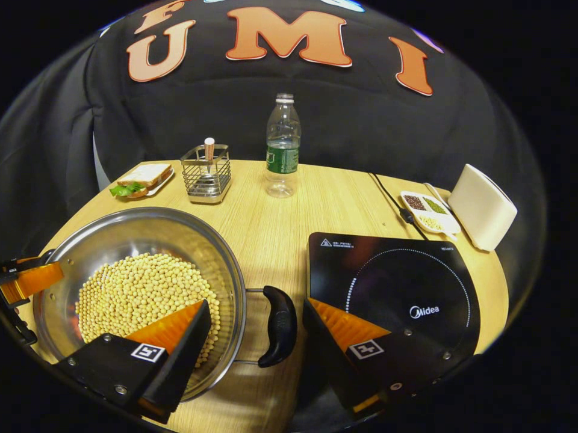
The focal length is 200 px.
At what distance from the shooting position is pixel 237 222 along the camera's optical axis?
1.046ft

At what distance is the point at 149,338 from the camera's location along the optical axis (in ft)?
0.21

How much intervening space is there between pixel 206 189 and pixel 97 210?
0.991ft

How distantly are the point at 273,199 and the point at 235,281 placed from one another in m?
0.26

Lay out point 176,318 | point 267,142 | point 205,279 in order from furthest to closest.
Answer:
point 267,142, point 205,279, point 176,318

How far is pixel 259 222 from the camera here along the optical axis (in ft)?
1.07

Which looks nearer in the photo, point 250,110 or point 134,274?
point 134,274

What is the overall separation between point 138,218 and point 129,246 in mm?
53

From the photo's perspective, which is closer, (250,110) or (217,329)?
(217,329)

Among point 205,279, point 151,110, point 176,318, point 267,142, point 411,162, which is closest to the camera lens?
point 176,318

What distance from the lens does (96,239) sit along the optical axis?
0.543 ft

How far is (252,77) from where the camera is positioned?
1.330 ft

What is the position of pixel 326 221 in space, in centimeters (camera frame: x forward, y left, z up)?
(34.4, -6.7, -1.0)

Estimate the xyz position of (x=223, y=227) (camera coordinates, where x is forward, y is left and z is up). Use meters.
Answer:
(0.306, 0.108, -0.020)

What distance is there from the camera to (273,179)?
371 millimetres

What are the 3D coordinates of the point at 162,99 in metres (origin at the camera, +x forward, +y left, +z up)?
(0.411, 0.379, 0.441)

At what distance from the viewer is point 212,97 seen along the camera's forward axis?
439mm

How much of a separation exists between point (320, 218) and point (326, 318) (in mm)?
248

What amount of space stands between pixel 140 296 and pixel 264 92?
594mm

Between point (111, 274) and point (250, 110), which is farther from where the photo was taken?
point (250, 110)

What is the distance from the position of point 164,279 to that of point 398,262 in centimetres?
29.6

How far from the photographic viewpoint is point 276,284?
23.0 cm

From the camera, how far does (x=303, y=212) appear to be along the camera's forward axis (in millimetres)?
360
